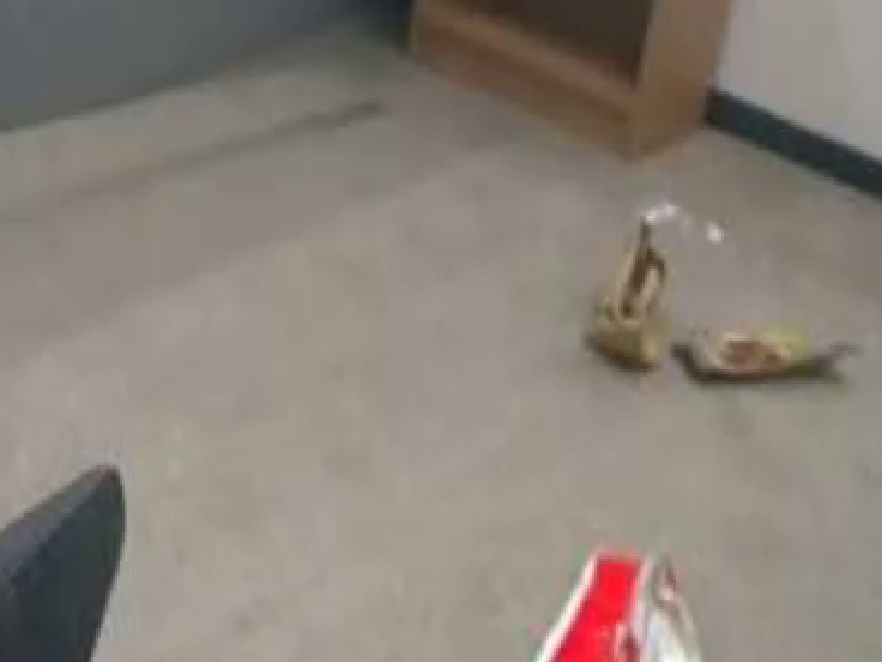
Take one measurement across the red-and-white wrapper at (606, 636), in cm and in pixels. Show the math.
Real size ≈ 10.6 cm
Endpoints: (552, 629), (699, 650)
Apparent size = √((699 − 552)² + (650 − 629)²) = 148 px
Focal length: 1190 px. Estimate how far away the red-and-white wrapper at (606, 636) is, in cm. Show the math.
Depth = focal length × real size ÷ apparent size = 1190 × 10.6 ÷ 148 = 85.2 cm
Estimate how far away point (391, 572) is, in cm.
83.0
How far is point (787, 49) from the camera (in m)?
1.901
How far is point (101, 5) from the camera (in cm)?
135.9
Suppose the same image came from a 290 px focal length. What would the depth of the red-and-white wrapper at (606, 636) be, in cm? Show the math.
Depth = focal length × real size ÷ apparent size = 290 × 10.6 ÷ 148 = 20.8 cm
